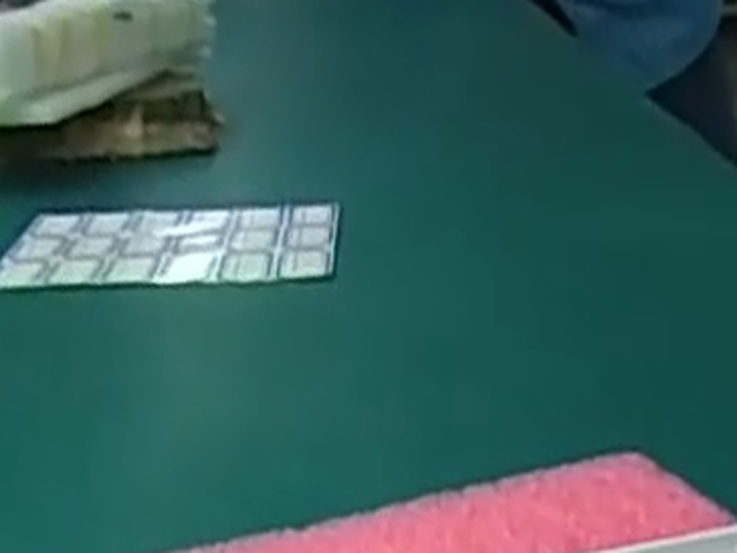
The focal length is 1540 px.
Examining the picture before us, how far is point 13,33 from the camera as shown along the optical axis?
0.81m

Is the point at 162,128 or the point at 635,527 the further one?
the point at 162,128

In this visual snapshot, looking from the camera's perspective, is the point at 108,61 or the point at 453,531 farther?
the point at 108,61

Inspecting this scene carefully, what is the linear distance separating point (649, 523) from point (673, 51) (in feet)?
5.99

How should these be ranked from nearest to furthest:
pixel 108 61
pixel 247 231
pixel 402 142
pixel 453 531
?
pixel 453 531
pixel 247 231
pixel 108 61
pixel 402 142

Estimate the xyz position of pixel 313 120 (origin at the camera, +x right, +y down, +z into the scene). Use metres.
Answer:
(-0.042, -0.119, 1.179)

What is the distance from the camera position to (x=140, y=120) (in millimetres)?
903

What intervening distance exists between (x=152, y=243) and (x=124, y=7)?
28.7cm

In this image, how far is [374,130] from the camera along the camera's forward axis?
122.3 cm

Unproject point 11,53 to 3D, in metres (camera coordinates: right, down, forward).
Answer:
(-0.189, -0.118, 0.808)

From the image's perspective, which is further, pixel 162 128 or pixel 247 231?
pixel 162 128

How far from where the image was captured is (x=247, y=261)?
2.221ft

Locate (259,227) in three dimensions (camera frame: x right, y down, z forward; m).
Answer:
(-0.051, -0.023, 0.725)

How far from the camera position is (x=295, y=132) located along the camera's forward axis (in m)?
1.17

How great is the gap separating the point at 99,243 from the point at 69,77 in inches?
7.25

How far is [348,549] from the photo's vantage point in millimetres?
352

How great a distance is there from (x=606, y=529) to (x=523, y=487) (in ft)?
0.09

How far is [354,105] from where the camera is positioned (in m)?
1.21

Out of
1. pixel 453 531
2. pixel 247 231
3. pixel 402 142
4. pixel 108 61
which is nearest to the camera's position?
pixel 453 531

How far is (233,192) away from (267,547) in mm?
551

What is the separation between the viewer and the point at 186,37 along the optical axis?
101.3 cm

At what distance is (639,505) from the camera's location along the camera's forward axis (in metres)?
0.37

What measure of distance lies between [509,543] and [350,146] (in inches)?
34.55
